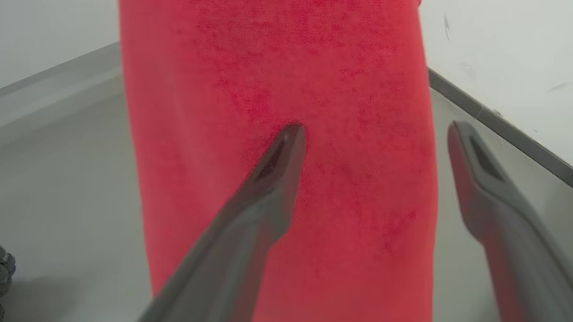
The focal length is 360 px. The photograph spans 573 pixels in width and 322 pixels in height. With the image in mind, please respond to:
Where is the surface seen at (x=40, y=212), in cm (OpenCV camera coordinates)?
(-38.4, 8.2, 65.7)

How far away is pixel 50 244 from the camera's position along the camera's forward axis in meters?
0.620

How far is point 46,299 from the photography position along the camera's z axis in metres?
0.560

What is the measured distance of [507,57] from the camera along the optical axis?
2.239 ft

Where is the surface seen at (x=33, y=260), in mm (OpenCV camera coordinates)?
(-360, 143, 599)

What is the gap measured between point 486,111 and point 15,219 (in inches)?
36.59

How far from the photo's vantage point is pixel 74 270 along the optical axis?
1.934 ft

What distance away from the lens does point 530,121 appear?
0.721 metres

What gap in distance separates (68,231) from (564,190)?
975 mm

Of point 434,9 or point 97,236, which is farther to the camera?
point 434,9

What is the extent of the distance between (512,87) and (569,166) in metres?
0.219

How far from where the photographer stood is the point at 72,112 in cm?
79.7

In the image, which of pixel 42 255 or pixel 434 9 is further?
pixel 434 9

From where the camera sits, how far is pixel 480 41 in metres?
0.714

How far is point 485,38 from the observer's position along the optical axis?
2.301 ft

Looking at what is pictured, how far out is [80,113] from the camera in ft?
2.596

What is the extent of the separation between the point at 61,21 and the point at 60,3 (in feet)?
0.114

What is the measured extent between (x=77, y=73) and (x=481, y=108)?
0.895 metres

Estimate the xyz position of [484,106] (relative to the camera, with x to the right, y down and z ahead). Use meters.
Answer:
(0.471, -0.131, 0.794)

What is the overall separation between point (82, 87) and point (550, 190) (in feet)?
3.393
